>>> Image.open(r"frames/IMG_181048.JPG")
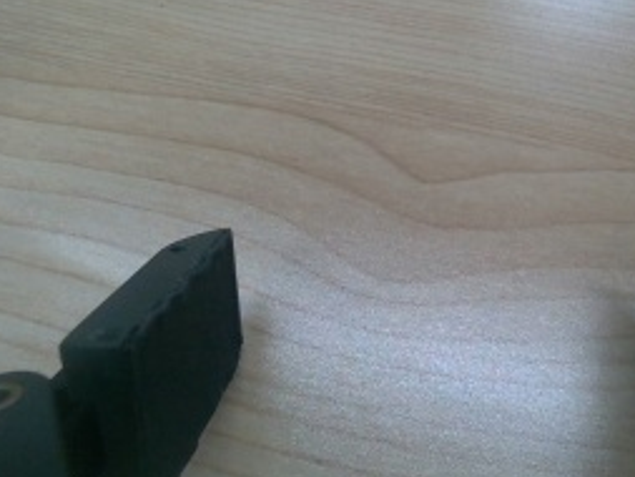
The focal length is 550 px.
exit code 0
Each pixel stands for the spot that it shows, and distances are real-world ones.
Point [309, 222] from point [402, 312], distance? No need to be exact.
Approximately 1 inch.

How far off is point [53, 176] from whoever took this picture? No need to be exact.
Approximately 5 inches.

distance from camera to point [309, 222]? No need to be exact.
Approximately 5 inches.

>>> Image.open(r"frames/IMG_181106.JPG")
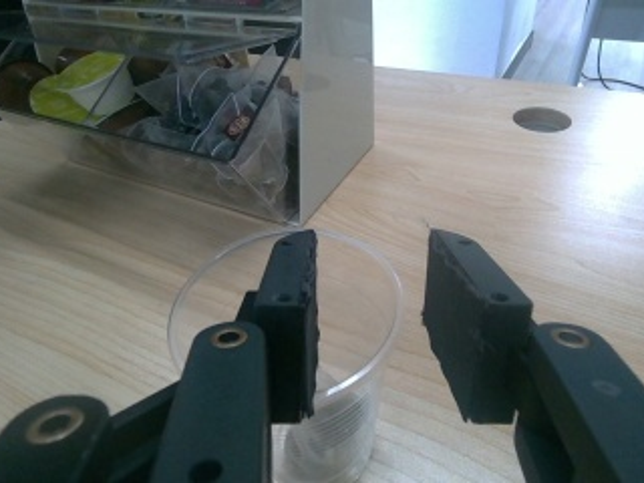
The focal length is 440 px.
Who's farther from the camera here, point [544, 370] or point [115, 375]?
Point [115, 375].

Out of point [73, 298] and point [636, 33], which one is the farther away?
Point [636, 33].

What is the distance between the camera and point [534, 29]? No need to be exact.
Approximately 94 inches.

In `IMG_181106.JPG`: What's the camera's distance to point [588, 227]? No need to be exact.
Approximately 11 inches.

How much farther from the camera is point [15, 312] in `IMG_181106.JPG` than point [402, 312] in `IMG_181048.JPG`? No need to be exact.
7 inches.

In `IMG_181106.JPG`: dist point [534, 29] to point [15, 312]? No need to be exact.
Approximately 110 inches.

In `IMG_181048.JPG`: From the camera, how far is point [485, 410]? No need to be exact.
Approximately 4 inches.

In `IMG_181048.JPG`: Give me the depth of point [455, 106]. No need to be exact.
Approximately 5 inches.

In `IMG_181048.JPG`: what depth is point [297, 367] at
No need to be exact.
Approximately 4 inches.

